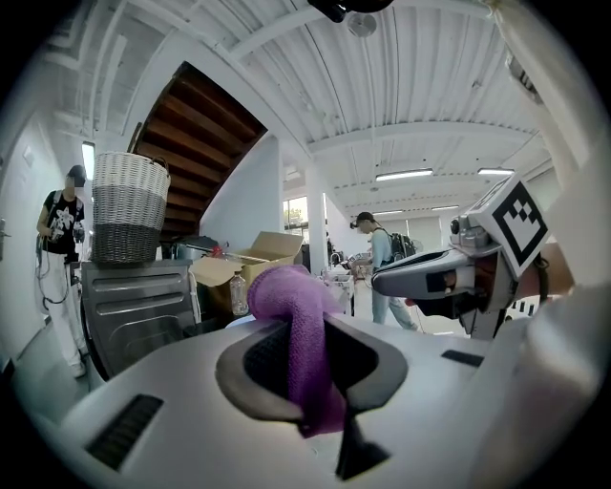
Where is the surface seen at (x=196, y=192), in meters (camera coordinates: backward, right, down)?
(-1.638, -1.527, -0.733)

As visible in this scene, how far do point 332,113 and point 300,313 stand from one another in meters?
2.24

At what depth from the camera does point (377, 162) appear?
8.367ft

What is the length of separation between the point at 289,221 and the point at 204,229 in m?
2.27

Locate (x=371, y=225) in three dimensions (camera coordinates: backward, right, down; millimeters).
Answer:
(-1530, 724, -220)

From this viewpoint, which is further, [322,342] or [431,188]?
[431,188]

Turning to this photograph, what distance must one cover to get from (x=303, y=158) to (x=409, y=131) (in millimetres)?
1613

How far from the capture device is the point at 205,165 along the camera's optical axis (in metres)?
1.53

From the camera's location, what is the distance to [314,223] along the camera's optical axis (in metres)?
2.31

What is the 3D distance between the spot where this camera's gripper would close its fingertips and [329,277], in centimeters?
190.1

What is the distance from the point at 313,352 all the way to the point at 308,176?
8.500ft

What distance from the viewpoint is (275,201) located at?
1.60 meters

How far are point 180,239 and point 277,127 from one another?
170.5 cm

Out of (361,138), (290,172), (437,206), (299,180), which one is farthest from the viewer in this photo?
(437,206)

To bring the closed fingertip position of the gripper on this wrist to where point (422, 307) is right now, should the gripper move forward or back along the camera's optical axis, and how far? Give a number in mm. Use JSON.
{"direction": "forward", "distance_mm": 22}

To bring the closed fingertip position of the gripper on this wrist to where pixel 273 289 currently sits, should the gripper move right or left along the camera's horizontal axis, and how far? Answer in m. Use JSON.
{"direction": "left", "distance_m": 0.033}

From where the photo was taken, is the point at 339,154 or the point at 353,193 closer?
the point at 339,154

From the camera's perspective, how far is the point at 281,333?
0.261 feet

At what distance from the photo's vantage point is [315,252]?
2.31m

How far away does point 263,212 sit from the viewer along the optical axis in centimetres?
165.4

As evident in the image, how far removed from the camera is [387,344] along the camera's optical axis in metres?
0.06

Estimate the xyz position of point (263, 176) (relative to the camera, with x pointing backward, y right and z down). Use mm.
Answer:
(-1679, -557, -877)

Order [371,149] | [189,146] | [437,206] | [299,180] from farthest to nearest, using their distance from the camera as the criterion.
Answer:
[437,206], [299,180], [371,149], [189,146]

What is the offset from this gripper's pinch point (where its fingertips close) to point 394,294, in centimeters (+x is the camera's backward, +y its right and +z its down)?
(-2.3, 8.3, -0.2)

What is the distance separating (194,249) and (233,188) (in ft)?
3.58

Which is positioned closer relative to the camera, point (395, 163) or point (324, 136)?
point (324, 136)

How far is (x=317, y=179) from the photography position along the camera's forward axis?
229.5 centimetres
